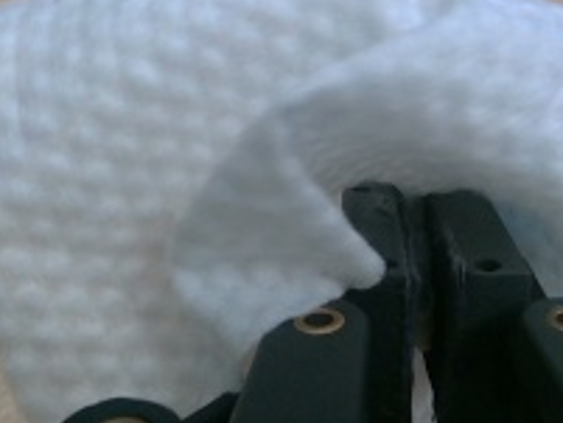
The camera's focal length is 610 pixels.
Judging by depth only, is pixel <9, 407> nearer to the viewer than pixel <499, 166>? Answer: No
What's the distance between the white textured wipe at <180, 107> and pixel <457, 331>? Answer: Roughly 46mm
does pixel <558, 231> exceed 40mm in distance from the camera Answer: Yes
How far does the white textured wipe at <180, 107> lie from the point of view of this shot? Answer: Roughly 83mm
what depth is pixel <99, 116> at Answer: Roughly 87mm
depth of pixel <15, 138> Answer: Roughly 91mm
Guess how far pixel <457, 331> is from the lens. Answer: Roughly 73mm
